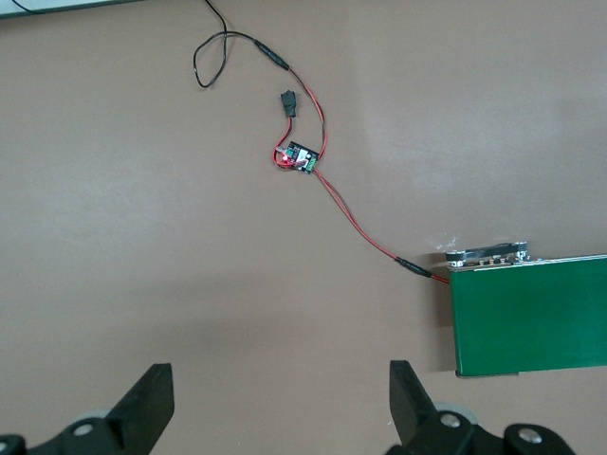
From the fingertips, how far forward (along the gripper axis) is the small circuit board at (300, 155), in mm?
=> 414 mm or so.
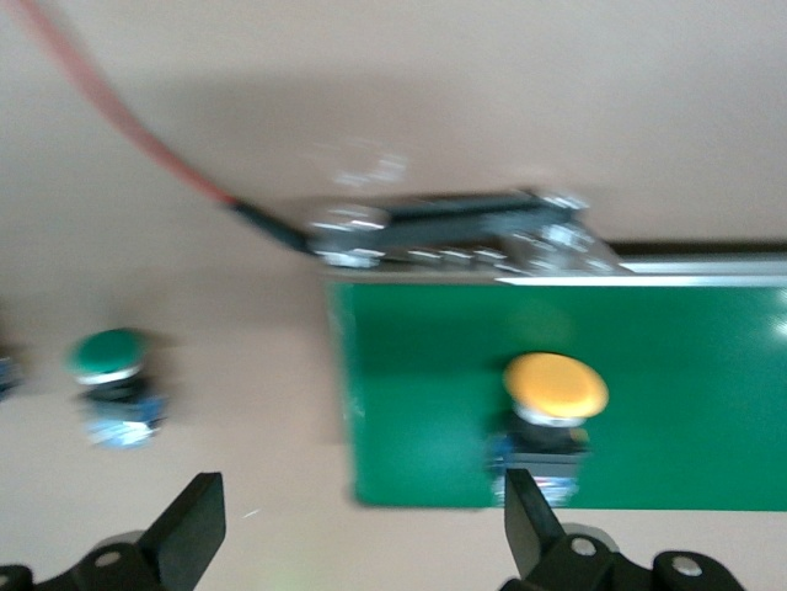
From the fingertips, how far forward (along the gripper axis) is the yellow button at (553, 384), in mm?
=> 59 mm or so.
